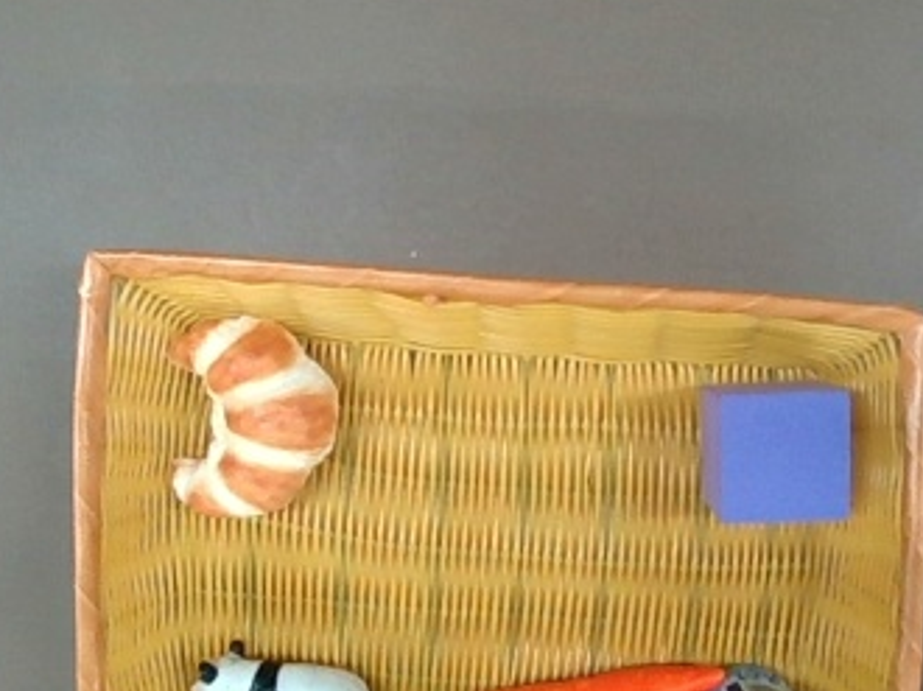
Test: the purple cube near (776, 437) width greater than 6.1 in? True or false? false
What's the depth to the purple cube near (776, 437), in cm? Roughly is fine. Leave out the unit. 50
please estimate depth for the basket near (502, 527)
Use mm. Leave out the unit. 562
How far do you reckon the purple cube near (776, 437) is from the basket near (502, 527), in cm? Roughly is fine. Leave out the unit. 15
